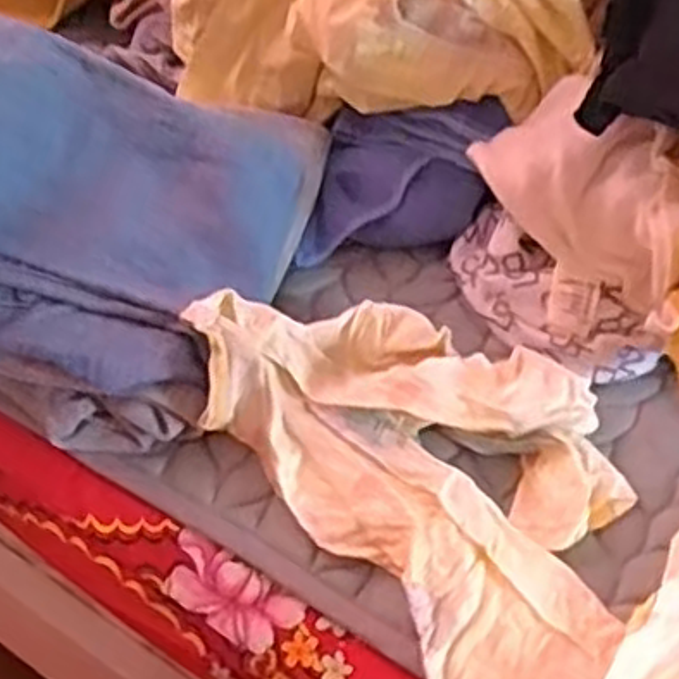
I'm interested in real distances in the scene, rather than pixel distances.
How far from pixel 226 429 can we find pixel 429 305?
157 mm

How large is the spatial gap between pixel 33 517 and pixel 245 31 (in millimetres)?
329

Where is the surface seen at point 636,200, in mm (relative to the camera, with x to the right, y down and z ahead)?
(151, -70, 541)

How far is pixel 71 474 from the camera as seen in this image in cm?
54.1

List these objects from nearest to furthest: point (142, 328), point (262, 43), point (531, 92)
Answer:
point (142, 328)
point (531, 92)
point (262, 43)

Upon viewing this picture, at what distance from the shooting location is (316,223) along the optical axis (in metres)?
0.633

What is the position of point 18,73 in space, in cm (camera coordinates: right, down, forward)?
(-18.2, -15.0, 57.1)

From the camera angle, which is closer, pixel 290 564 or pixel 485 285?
pixel 290 564

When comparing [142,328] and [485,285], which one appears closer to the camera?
[142,328]

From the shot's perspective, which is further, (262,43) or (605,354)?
(262,43)

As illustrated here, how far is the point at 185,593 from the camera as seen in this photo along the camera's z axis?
502 millimetres

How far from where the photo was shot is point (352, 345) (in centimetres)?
55.1

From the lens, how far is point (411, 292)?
2.039 ft

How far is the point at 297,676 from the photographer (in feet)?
1.564

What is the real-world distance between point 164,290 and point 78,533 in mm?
139

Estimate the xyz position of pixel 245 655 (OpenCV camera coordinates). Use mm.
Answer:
(-46, 156, 488)

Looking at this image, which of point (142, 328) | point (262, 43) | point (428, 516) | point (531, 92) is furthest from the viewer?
point (262, 43)

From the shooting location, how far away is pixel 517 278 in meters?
0.575

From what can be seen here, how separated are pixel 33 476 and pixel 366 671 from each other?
21.6 centimetres

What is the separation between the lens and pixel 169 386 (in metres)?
0.519

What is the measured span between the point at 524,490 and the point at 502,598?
6.5cm

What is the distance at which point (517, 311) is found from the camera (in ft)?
1.880

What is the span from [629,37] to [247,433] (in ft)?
0.901
